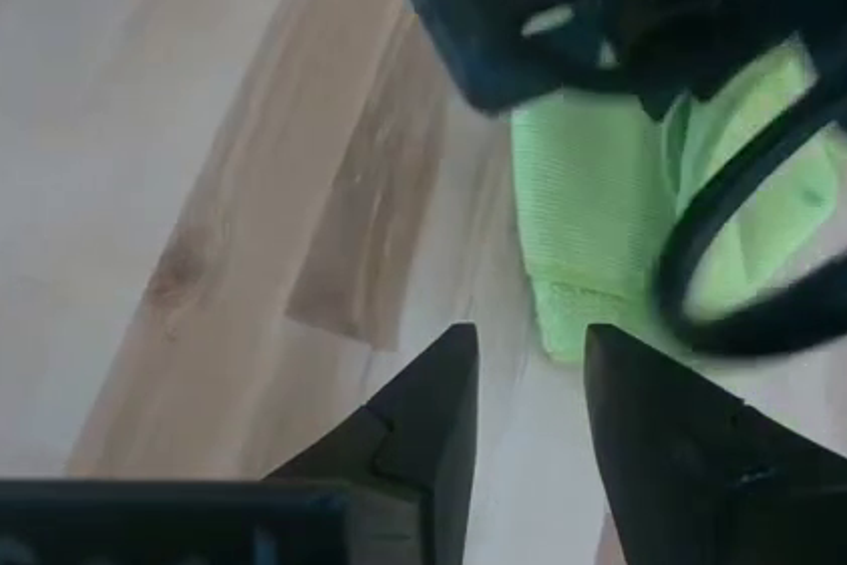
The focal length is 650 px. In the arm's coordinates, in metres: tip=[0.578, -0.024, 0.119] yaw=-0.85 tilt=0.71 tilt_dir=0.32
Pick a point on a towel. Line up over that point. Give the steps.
Towel: at (598, 214)
Going straight down, the gripper lands at: (382, 387)
Gap right in the image ≈ 0.081 m
Gap up in the image ≈ 0.068 m
Image right, in the arm's axes = (cos(yaw), sin(yaw)) = (cos(-0.85), sin(-0.85)) = (0.660, -0.751)
Image up, in the arm's axes = (-sin(yaw), cos(yaw)) = (0.751, 0.660)
Move = gap right × image right + gap up × image up = 0.081 × (0.660, -0.751) + 0.068 × (0.751, 0.660) = (0.105, -0.016) m
Goal = tip + move = (0.578, -0.024) + (0.105, -0.016) = (0.683, -0.040) m
Distance to move = √(0.105² + (-0.016)²) = 0.106 m
Already lined up (within 0.02 m)? 0.106 ≥ 0.02, so no
